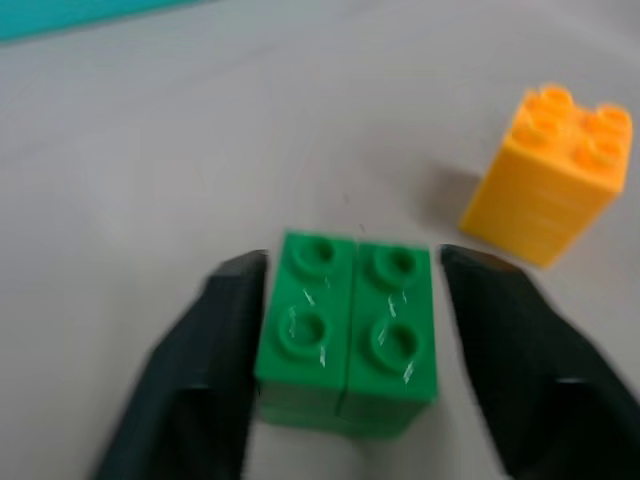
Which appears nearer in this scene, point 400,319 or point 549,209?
point 400,319

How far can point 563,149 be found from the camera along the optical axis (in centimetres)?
10.4

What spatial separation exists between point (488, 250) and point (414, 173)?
0.135ft

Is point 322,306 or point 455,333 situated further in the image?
point 455,333

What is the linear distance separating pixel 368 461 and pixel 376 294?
3.9cm

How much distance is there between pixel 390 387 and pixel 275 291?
1.08 inches

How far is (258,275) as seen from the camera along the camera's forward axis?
0.292 feet

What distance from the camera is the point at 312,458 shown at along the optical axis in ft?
0.285

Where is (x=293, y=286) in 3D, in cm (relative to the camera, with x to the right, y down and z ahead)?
(-0.5, 0.9, 7.8)

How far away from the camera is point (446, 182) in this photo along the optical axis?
148mm

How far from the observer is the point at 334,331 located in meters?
0.074

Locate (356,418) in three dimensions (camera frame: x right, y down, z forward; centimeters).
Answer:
(0.7, 3.7, 8.2)

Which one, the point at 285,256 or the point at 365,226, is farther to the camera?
the point at 365,226

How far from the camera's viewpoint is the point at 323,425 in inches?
3.36

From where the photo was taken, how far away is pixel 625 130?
0.106 metres

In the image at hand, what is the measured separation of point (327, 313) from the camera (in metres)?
0.074

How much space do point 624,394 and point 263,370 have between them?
60mm

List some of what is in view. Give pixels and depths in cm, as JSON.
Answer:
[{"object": "yellow cube", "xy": [551, 175], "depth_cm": 10.3}, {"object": "green cube", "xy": [347, 330], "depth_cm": 7.4}]
